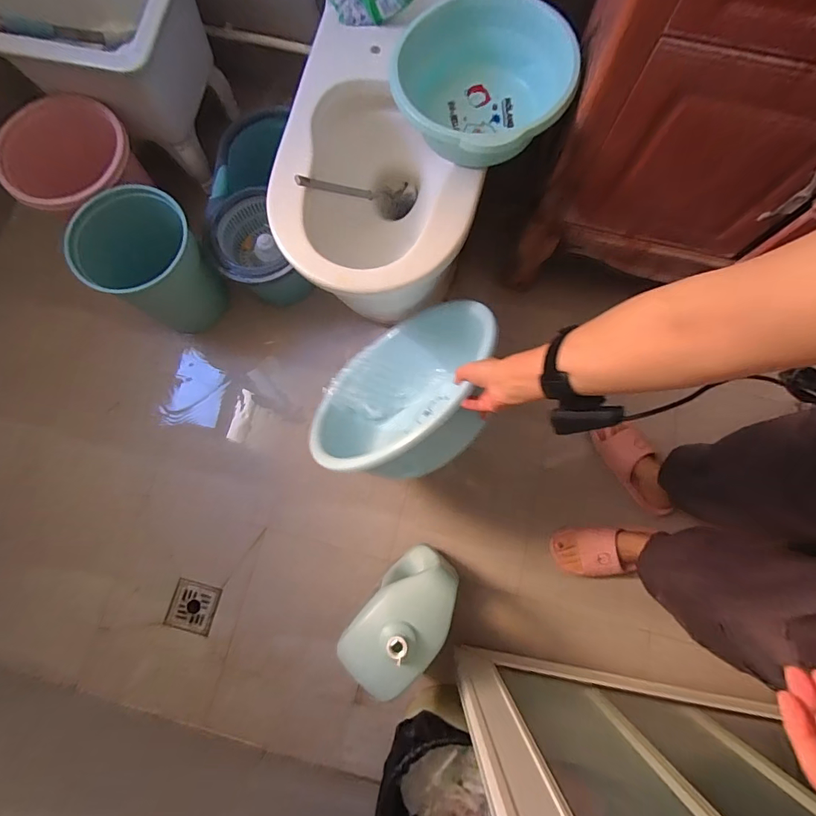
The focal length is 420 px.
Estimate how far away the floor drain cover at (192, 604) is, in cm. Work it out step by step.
Opposite edges: (200, 582), (185, 631)
Real span: about 11.7 cm
Span in the image = sqrt((200 - 185)^2 + (631 - 582)^2) = 51 px
Depth = focal length * real span / span in the image = 420 * 11.7 / 51 = 96.4 cm
